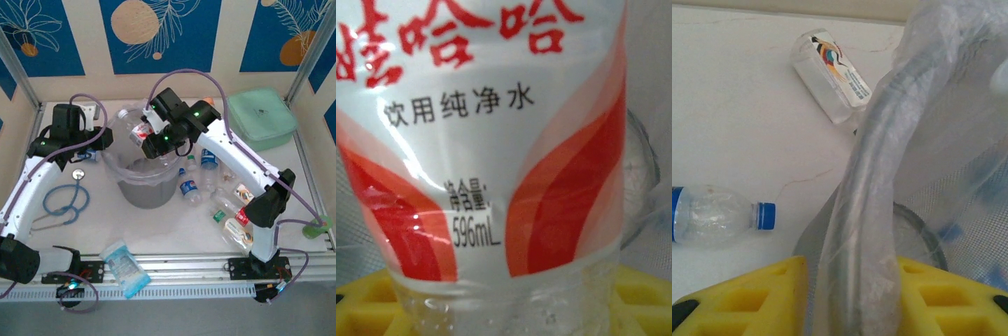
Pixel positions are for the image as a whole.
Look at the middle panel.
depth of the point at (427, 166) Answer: Approx. 5.6 cm
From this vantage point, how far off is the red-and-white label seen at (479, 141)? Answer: Approx. 5.5 cm
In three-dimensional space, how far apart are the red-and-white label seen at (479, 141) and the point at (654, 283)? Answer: Approx. 5.8 cm
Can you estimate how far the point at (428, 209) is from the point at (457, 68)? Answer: Approx. 2.9 cm
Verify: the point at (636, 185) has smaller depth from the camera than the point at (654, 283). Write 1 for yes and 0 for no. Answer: 0
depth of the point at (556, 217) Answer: Approx. 6.1 cm
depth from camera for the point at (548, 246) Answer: Approx. 6.1 cm
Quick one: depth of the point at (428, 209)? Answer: Approx. 5.8 cm
